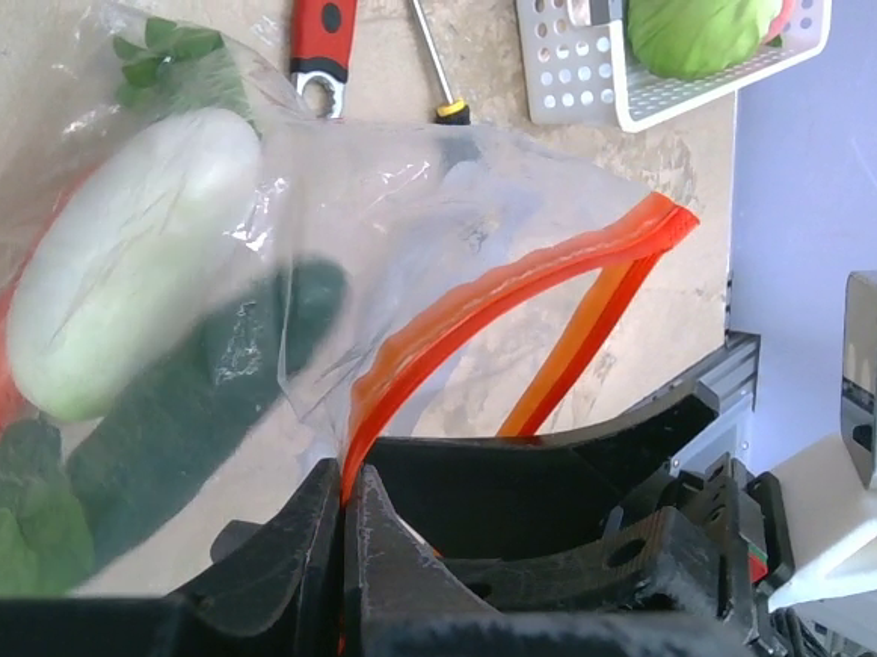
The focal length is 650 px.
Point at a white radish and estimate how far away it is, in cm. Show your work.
Position in the image: (135, 248)
Edge pixels: (33, 404), (234, 113)
Apparent size = √((234 − 33)² + (404 − 113)²) = 354 px
Physical size ≈ 13.1 cm
Distance from the camera = focal length × physical size ÷ apparent size = 650 × 13.1 ÷ 354 = 24.1 cm
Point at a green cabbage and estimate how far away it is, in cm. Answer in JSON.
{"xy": [695, 37], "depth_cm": 44.9}
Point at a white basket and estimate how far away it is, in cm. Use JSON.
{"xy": [592, 89], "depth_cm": 40.4}
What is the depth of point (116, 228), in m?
0.23
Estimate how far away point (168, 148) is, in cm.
23.4
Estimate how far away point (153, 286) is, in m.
0.24
